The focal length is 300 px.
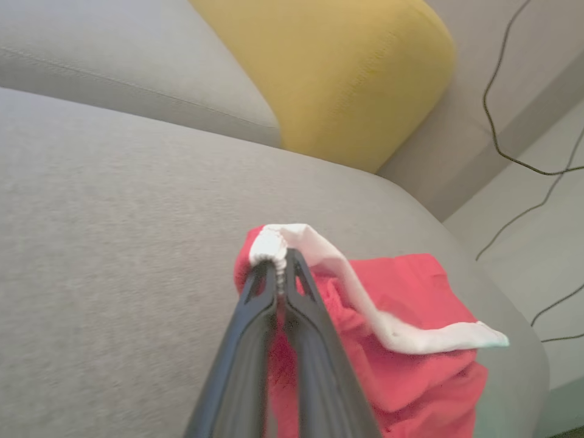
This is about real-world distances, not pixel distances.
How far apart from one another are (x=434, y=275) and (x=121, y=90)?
499mm

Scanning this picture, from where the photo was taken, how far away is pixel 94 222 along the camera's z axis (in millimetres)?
184

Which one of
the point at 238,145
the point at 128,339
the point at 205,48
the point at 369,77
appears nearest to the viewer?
the point at 128,339

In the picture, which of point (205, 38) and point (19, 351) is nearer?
point (19, 351)

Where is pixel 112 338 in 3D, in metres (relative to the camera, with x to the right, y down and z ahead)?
(-0.091, 0.061, 0.146)

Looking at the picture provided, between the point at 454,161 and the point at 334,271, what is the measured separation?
721 mm

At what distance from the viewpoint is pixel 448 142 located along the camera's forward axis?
73.5 centimetres

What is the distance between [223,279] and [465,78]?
781 millimetres

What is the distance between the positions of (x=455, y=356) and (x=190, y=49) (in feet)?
2.300

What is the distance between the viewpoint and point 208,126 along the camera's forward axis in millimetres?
557

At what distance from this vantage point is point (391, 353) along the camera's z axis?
183 millimetres

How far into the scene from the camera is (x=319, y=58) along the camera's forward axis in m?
0.641

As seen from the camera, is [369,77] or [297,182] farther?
[369,77]

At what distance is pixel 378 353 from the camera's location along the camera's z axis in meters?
0.175

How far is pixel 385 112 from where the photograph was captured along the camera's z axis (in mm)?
679

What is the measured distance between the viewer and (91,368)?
13.3cm

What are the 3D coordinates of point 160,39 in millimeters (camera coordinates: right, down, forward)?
(-260, -354, 558)
